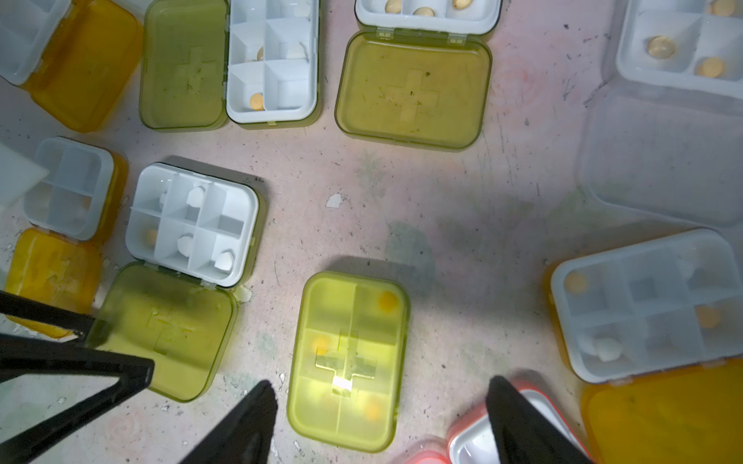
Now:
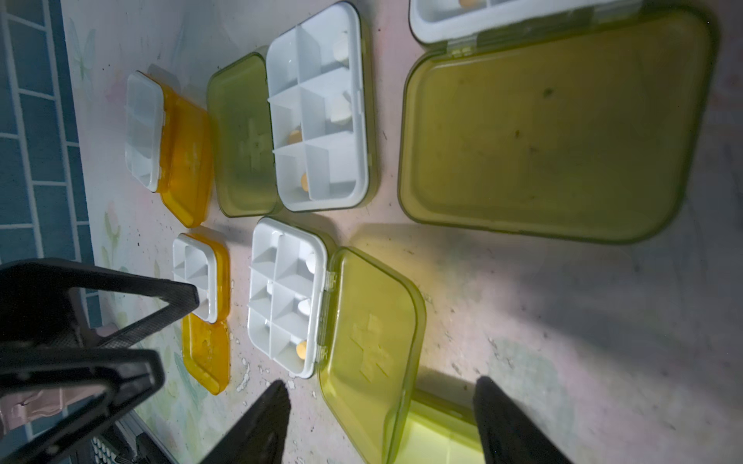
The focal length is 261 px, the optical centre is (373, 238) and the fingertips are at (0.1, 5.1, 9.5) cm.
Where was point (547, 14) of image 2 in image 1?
[429, 29]
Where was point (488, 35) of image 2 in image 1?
[399, 31]
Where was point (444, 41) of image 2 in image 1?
[375, 26]
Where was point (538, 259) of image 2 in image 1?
[418, 167]
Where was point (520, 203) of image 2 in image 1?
[410, 132]
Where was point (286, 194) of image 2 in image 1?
[233, 108]
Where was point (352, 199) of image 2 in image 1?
[301, 113]
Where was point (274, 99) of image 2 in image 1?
[236, 28]
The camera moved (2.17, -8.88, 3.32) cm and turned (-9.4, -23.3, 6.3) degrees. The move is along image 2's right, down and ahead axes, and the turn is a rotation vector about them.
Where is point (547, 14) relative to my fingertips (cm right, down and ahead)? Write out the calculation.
Same point in image 1: (429, 29)
Lens distortion: small, but non-square pixels can throw off triangulation
Depth by eye ≈ 9.3 cm
Right of the camera ≈ 6.2 cm
Down from the camera ≈ -7.5 cm
Offset = (right, down, depth) - fingertips = (6.2, -7.5, 9.3) - (0.1, 5.1, 9.5) = (6.1, -12.6, -0.2) cm
Between the fingers? no
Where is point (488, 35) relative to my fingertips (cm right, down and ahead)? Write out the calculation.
Same point in image 1: (399, 31)
Lens distortion: small, but non-square pixels can throw off triangulation
Depth by eye ≈ 10.6 cm
Right of the camera ≈ 4.7 cm
Down from the camera ≈ -7.7 cm
Offset = (right, down, depth) - fingertips = (4.7, -7.7, 10.6) - (0.1, 5.1, 9.5) = (4.6, -12.8, 1.1) cm
Between the fingers? no
